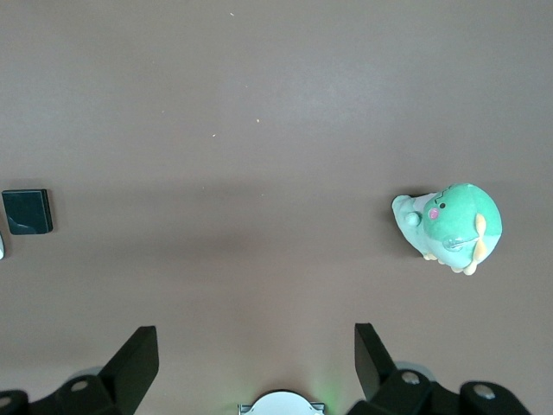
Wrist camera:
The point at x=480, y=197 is 16.5 centimeters above the tabletop.
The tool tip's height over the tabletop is 46.7 centimeters.
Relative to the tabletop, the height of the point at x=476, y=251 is 18.1 centimeters.
